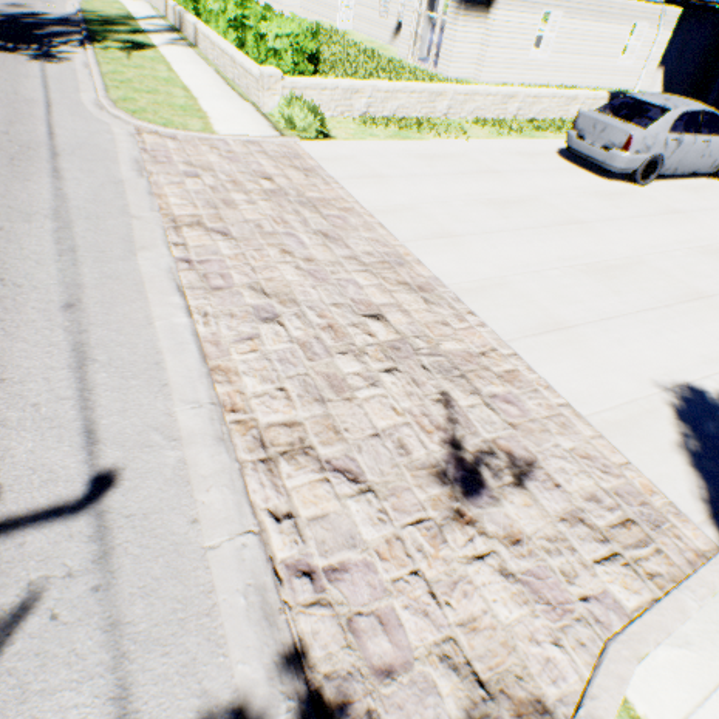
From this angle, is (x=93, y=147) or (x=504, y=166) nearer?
(x=93, y=147)

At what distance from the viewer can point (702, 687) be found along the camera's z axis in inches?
118

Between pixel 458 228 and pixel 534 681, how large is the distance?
647cm

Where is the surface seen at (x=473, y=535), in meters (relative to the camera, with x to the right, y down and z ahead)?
(0.84, 1.29, 3.65)

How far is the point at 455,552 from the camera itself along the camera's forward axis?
354 cm

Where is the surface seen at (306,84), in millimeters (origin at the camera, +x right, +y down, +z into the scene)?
(-1234, -6515, 11557)

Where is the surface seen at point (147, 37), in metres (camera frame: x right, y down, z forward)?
(-7.41, -11.28, 17.12)

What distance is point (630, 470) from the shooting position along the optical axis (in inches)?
173

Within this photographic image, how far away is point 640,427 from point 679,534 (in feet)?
3.83

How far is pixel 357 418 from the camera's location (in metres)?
4.42

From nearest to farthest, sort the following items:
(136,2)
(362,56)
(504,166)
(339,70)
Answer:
1. (504,166)
2. (339,70)
3. (362,56)
4. (136,2)

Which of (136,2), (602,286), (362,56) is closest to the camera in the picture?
(602,286)

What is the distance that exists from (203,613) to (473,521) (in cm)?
196

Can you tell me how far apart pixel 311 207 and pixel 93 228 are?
3125mm

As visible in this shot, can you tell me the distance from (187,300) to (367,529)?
10.9 ft

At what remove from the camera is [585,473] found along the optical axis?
14.0ft

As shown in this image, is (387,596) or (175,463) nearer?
(387,596)

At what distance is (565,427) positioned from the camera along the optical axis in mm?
4709

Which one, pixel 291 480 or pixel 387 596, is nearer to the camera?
pixel 387 596

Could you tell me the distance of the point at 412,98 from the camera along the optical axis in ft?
42.3

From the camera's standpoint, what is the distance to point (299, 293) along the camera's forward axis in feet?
19.1

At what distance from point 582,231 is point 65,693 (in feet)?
29.3

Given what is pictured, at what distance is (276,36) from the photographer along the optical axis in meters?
11.7
